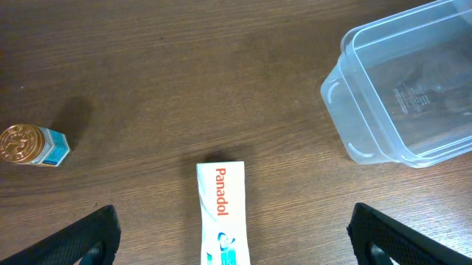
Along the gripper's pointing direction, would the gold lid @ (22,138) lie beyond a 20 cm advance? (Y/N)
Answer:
N
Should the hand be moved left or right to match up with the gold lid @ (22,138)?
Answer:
left
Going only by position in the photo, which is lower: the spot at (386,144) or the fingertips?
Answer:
the fingertips
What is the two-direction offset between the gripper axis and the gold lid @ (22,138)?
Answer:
20.9 cm left / 3.4 cm down
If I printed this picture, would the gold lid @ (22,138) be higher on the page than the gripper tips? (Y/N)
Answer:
Y
